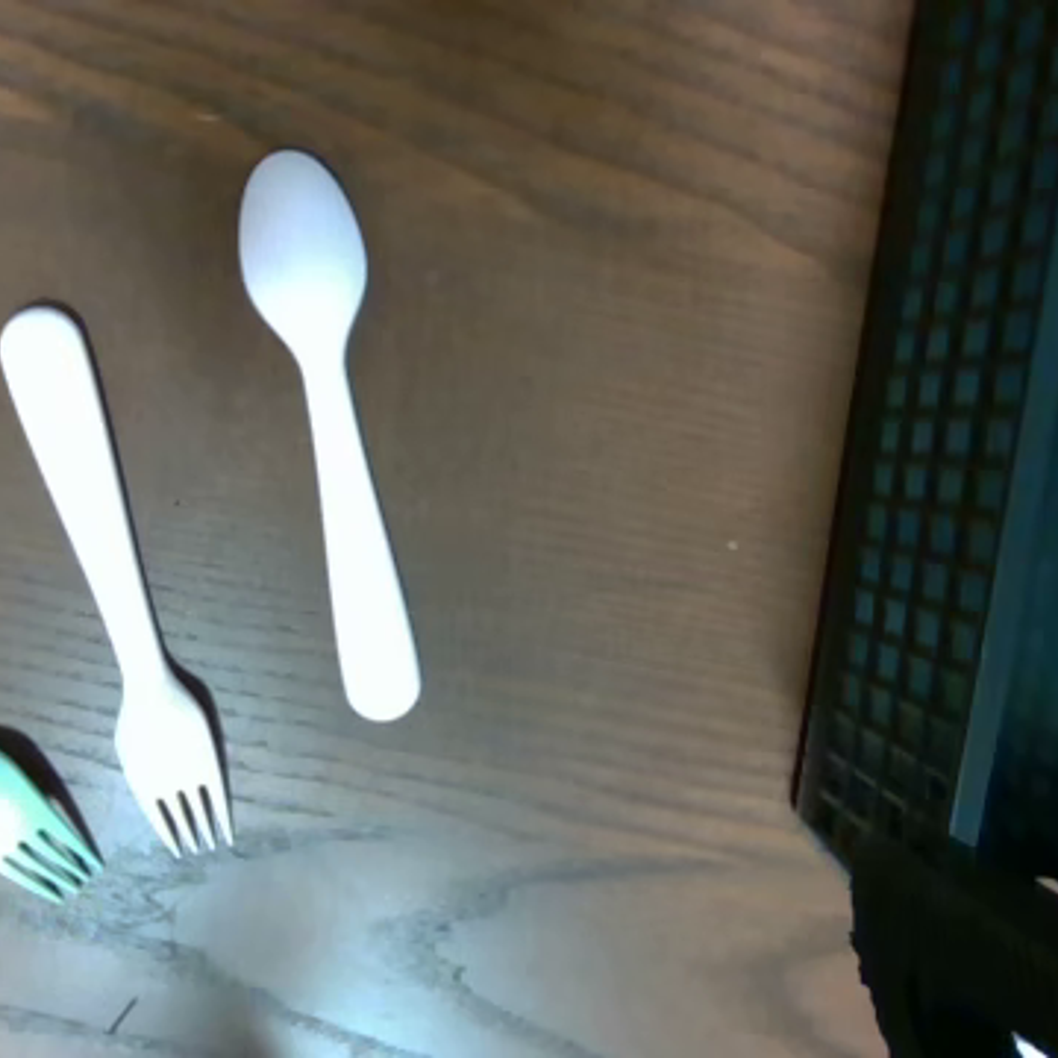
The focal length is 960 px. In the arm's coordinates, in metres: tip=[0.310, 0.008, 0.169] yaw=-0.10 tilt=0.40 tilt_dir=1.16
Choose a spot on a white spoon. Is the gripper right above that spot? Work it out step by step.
White spoon: at (304, 248)
Going straight down, the gripper lands at: (307, 596)
Error right in the image ≈ -0.003 m
Error up in the image ≈ 0.096 m
Image right, in the arm's axes = (cos(yaw), sin(yaw)) = (cos(-0.10), sin(-0.10)) = (0.995, -0.100)
Image up, in the arm's axes = (-sin(yaw), cos(yaw)) = (0.100, 0.995)
Move = error right · image right + error up · image up = -0.003 · (0.995, -0.100) + 0.096 · (0.100, 0.995) = (0.007, 0.096) m
New position = tip + move = (0.310, 0.008) + (0.007, 0.096) = (0.317, 0.104) m
Length of the move = √(0.007² + 0.096²) = 0.096 m
Lined up (within 0.02 m)? 0.096 ≥ 0.02, so no
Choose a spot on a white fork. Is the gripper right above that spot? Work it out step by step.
White fork: at (166, 739)
Going straight down, the gripper lands at: (307, 596)
Error right in the image ≈ -0.040 m
Error up in the image ≈ -0.041 m
Image right, in the arm's axes = (cos(yaw), sin(yaw)) = (cos(-0.10), sin(-0.10)) = (0.995, -0.100)
Image up, in the arm's axes = (-sin(yaw), cos(yaw)) = (0.100, 0.995)
Move = error right · image right + error up · image up = -0.040 · (0.995, -0.100) + (-0.041) · (0.100, 0.995) = (-0.044, -0.037) m
New position = tip + move = (0.310, 0.008) + (-0.044, -0.037) = (0.266, -0.029) m
Length of the move = √((-0.044)² + (-0.037)²) = 0.057 m
Lined up (within 0.02 m)? 0.057 ≥ 0.02, so no
